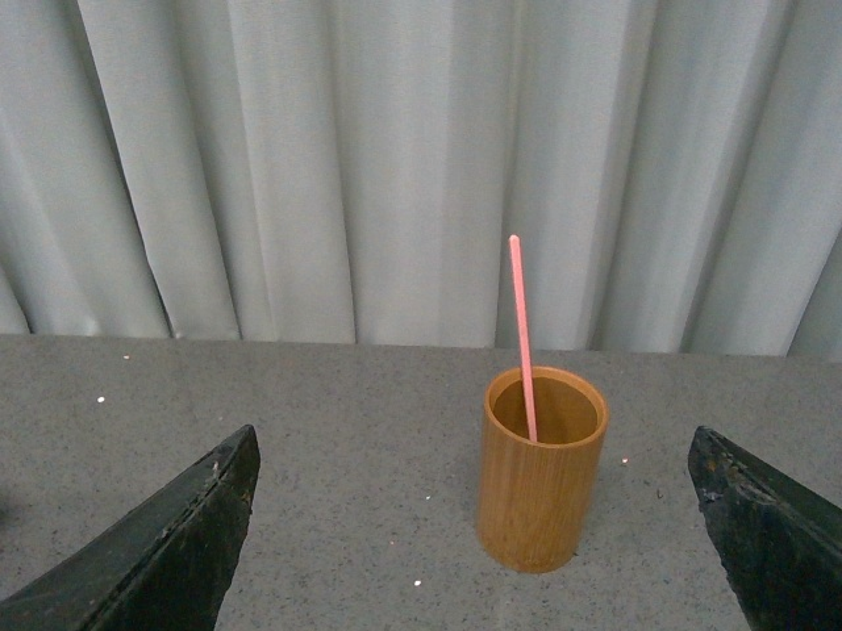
Sideways distance, fingertips to the salmon-pink chopstick? right by 5.5 centimeters
How far is the salmon-pink chopstick in front of your fingers, counting only the direction they point? 27.1 centimeters
